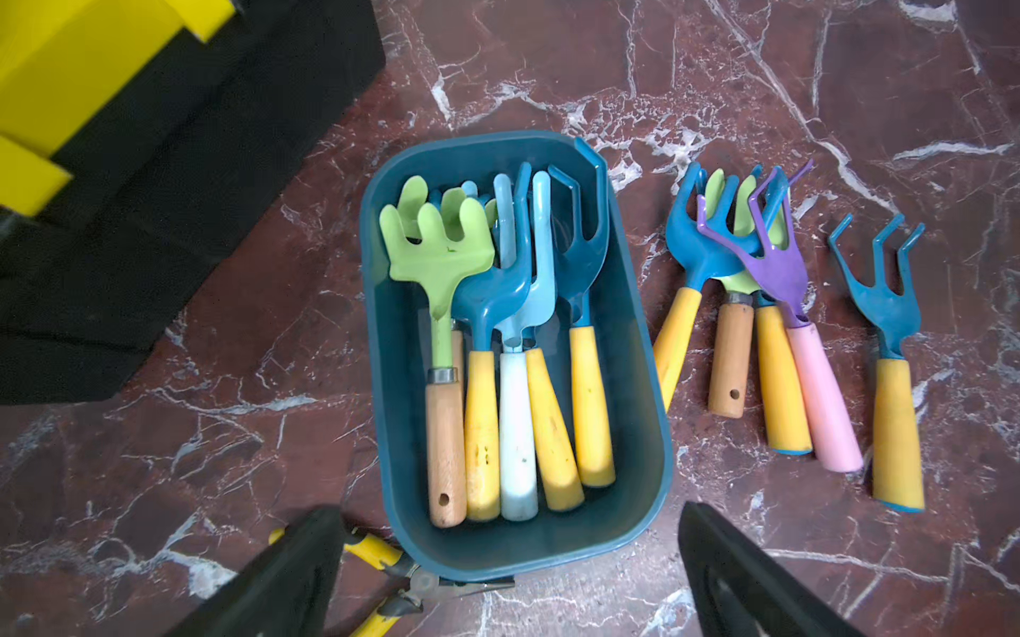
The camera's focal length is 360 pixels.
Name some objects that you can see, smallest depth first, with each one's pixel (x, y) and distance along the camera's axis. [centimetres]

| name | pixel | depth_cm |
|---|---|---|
| blue plastic bin | [610, 518] | 21.5 |
| yellow pruning shears | [424, 585] | 23.4 |

